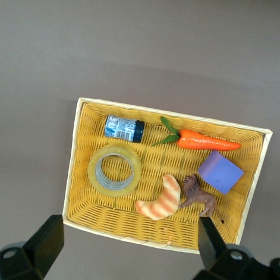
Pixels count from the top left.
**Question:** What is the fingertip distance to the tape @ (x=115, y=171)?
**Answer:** Close to 32.1 centimeters.

